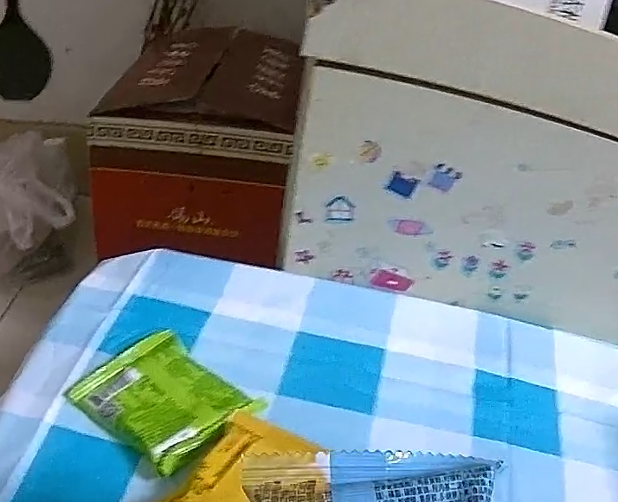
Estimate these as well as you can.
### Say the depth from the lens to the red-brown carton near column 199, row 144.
The depth is 58.7 centimeters.

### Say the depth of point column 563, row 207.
The depth is 37.2 centimeters.

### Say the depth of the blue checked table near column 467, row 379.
The depth is 36.9 centimeters.

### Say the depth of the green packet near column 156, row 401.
The depth is 31.6 centimeters.

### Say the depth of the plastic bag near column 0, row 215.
The depth is 72.4 centimeters.

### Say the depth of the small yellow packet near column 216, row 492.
The depth is 26.4 centimeters.

